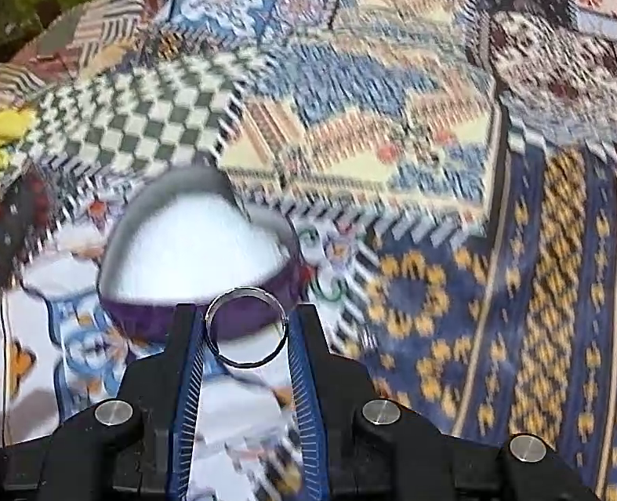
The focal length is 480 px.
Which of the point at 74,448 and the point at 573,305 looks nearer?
the point at 74,448

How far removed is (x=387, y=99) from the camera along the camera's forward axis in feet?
0.966

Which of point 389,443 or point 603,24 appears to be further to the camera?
point 603,24

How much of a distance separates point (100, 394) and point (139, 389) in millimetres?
147

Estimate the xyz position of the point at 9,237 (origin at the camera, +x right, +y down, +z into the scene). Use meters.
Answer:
(-0.215, -0.005, 0.302)

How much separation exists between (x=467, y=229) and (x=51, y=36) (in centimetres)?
113.7

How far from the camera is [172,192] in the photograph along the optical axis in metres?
0.266

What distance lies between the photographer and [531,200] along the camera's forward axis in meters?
0.236

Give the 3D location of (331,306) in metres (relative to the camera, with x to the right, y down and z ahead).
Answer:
(0.012, 0.028, 0.241)

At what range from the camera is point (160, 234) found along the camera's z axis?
0.250m

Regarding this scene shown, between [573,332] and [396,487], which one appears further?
[573,332]

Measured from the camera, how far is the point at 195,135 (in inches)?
12.40

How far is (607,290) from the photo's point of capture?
213mm

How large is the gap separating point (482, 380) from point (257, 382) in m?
0.103

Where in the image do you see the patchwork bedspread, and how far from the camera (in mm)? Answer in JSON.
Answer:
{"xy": [568, 233], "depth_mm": 225}

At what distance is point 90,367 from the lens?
8.64 inches

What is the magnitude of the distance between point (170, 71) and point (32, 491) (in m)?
0.349

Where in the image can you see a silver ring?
(246, 328)

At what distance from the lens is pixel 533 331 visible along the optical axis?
0.710 ft
